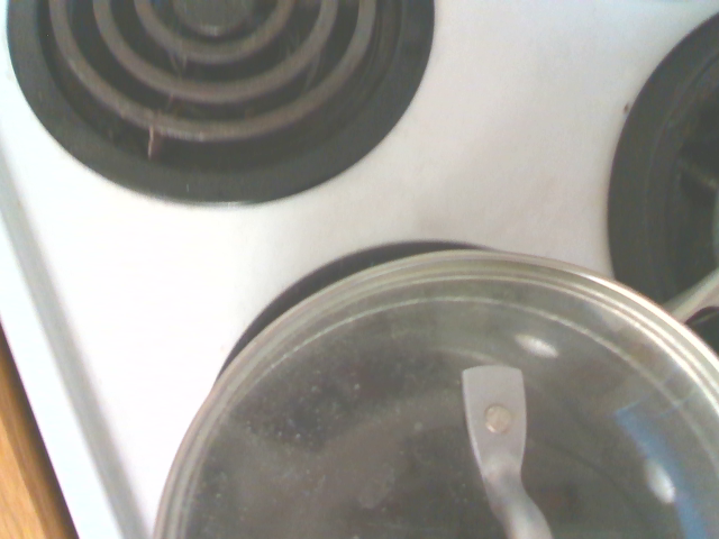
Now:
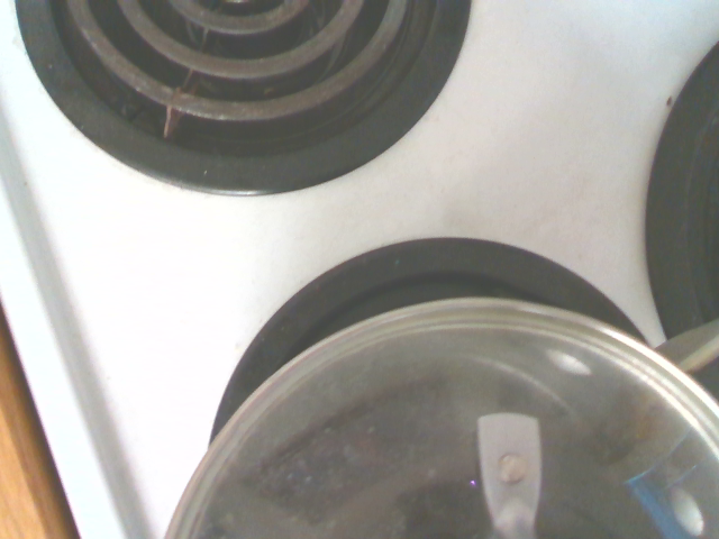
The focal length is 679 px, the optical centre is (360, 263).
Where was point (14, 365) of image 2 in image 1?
[9, 375]
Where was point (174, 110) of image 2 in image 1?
[156, 131]
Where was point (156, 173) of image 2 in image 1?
[142, 190]
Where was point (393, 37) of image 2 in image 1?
[361, 56]
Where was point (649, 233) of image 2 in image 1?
[612, 230]
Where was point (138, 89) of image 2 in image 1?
[122, 113]
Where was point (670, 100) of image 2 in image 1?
[627, 106]
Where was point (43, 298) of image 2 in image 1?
[36, 311]
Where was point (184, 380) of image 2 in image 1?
[172, 385]
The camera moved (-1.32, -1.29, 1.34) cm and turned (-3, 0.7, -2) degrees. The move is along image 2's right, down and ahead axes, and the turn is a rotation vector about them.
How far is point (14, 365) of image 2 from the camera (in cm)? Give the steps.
Match in image 1: (9, 375)
Lens distortion: small
With the camera's turn undone = (9, 375) rotated by (3, -0.7, 2) degrees = (-2, 327)
Shift in y = 327 - 365 = -38 px
Pixels from centre = 327 - 263 = 64 px
Depth = (focal length * move down - pixels from centre * move ahead) / shift = (679 * (-1.29) - 64 * 1.34) / (-38) = (-875.91 - 85.76) / (-38) = -961.67 / (-38) = 25.3 cm
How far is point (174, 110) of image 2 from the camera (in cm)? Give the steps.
Match in image 1: (156, 131)
Lens distortion: small
With the camera's turn undone = (156, 131) rotated by (3, -0.7, 2) degrees = (150, 86)
Shift in x = 150 - 174 = -24 px
Pixels from centre = 150 - 360 = -210 px
Depth = (focal length * move right - pixels from centre * move ahead) / shift = (679 * (-1.32) - (-210) * 1.34) / (-24) = (-896.28 - (-281.4)) / (-24) = -614.88 / (-24) = 25.6 cm
